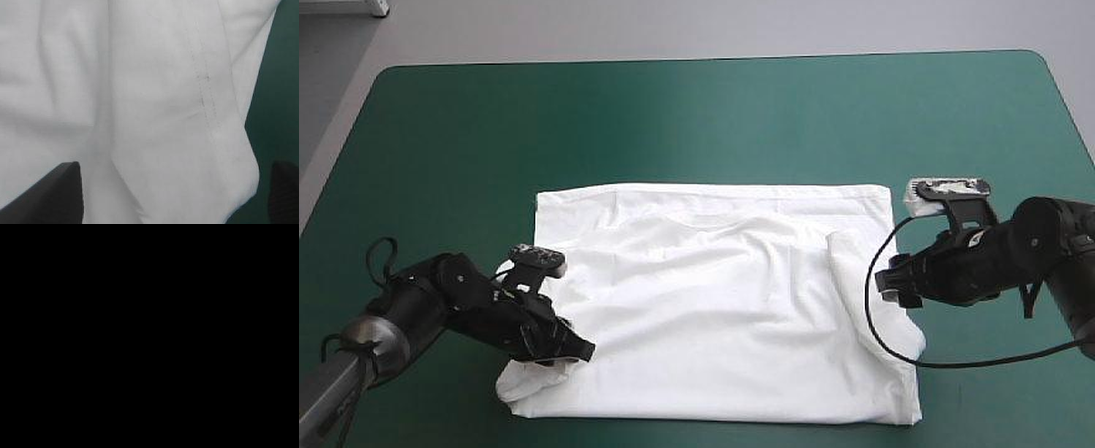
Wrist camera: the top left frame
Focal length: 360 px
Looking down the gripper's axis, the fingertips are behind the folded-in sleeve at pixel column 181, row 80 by 11.7 cm.
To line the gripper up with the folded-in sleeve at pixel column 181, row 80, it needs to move 0.6 cm to the right.
